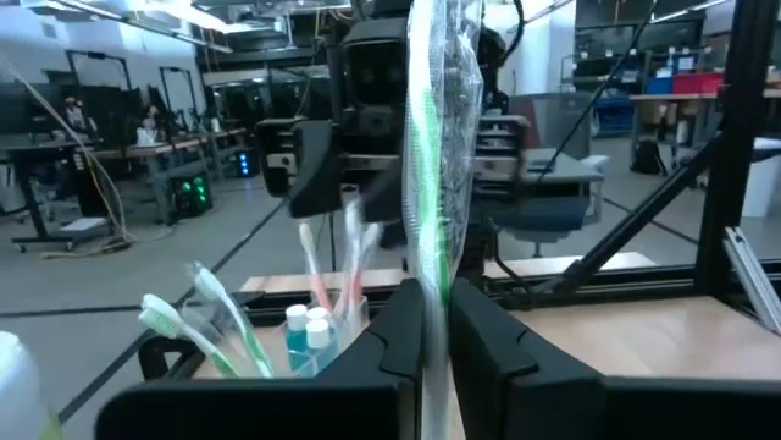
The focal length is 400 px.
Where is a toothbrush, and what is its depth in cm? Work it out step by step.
Pixel: (161, 318)
Opposite edges: (142, 304), (231, 364)
Size in pixels = √((231 − 142)² + (364 − 304)²) = 107 px
Physical size ≈ 8.5 cm
Depth = focal length × physical size / size in pixels = 400 × 8.5 / 107 = 31.8 cm
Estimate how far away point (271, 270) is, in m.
2.86
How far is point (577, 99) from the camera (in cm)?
232.5
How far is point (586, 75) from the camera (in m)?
4.56
